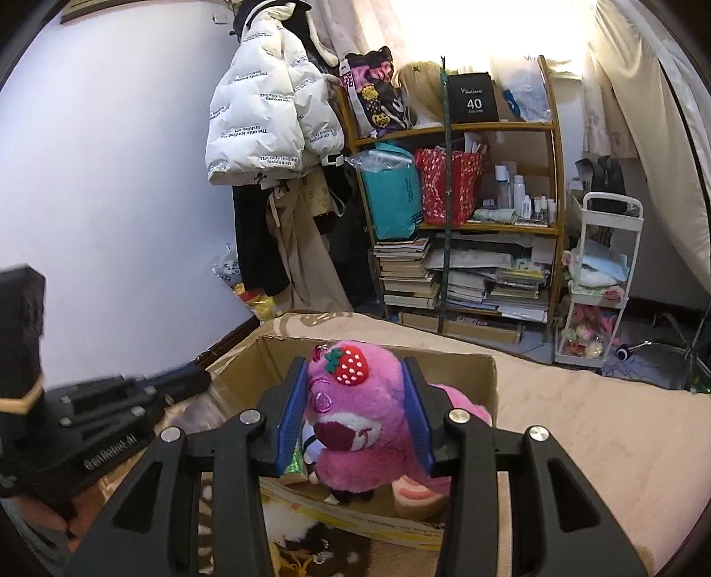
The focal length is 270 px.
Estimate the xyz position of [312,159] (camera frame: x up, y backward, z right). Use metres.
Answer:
(0.458, -0.839, -0.141)

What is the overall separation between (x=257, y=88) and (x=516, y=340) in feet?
3.92

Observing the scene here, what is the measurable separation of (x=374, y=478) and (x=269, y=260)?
3.283 ft

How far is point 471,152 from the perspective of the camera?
70.1cm

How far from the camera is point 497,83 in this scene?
561 millimetres

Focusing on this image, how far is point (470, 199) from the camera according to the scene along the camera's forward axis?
79.0 centimetres

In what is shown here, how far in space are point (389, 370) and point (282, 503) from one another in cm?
18.2

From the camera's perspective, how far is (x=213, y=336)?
117.1cm

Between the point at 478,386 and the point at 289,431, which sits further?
the point at 478,386

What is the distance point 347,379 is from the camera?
0.10m

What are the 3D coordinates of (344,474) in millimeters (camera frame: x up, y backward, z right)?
(-75, -97, -4)

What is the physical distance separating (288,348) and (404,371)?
0.20 metres

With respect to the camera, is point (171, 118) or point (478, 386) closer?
point (478, 386)

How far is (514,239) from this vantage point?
0.80 m

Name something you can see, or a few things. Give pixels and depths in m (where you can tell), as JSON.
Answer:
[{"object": "white trolley", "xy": [600, 284]}, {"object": "hanging white jacket", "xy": [271, 116], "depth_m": 0.623}, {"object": "pink plush bear", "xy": [356, 426], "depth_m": 0.098}, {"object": "wooden shelf", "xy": [467, 225], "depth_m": 0.809}]

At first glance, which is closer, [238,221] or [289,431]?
[289,431]

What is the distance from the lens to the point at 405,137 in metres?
0.79

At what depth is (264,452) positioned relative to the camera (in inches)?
2.52
